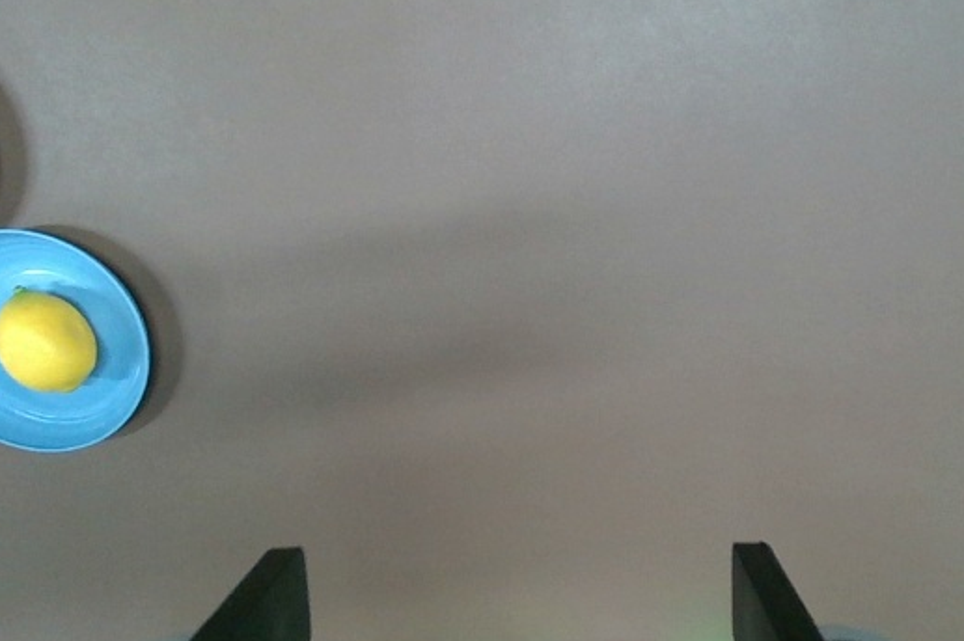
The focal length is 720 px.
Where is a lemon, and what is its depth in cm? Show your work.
Location: (45, 343)
Edge pixels: (18, 382), (70, 304)
Apparent size = sqrt((70 - 18)^2 + (382 - 304)^2) = 94 px
Real size ≈ 7.0 cm
Distance from the camera = focal length * real size / apparent size = 720 * 7.0 / 94 = 53.6 cm
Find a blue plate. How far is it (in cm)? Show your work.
Location: (8, 259)
Edge pixels: (59, 239), (59, 450)
Apparent size = 450 - 239 = 211 px
Real size ≈ 18.8 cm
Distance from the camera = focal length * real size / apparent size = 720 * 18.8 / 211 = 64.2 cm
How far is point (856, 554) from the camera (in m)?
0.671
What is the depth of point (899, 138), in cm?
57.2
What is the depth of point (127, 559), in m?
0.682
